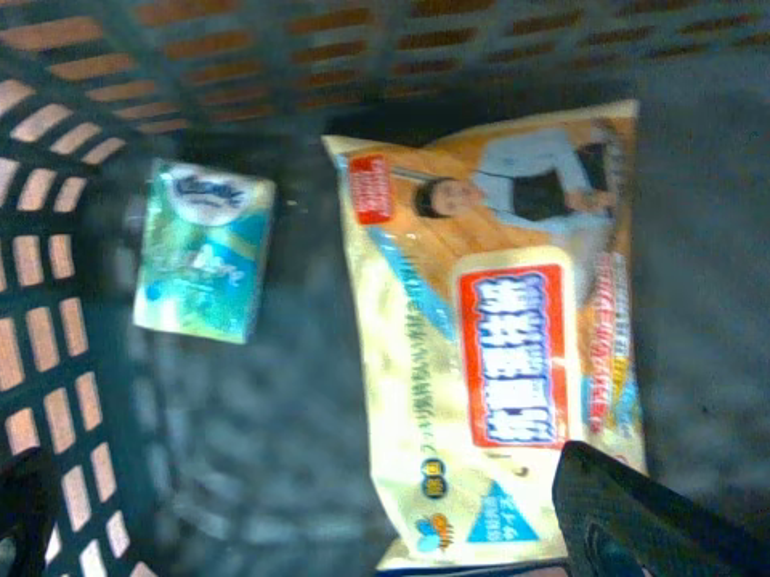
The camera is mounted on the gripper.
Looking at this frame, should the TCP go left to align with the bag at (488,213)?
[A] No
[B] Yes
Answer:
A
In 3D, how far are the fingertips from the red label at (369,170)?
[A] 9.5cm
[B] 6.1cm
[C] 22.9cm
[D] 14.7cm
Answer:
D
Up or down from the gripper's aim in the wrist cam: how far to the bag at (488,213)?
Answer:
up 0.6cm
